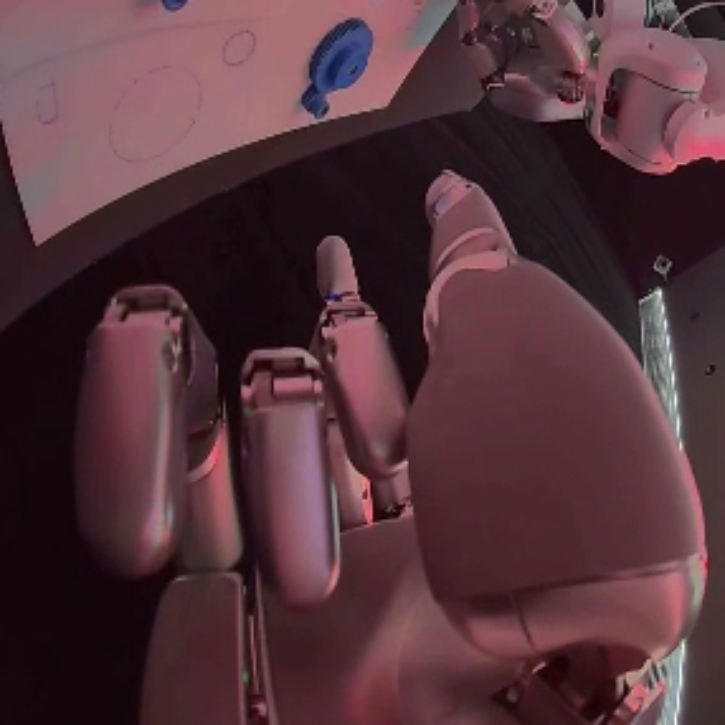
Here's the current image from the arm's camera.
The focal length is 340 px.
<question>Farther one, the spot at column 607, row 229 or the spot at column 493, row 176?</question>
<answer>The spot at column 607, row 229.</answer>
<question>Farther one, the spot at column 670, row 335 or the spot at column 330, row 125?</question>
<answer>The spot at column 670, row 335.</answer>
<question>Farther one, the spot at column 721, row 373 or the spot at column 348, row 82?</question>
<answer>The spot at column 721, row 373.</answer>
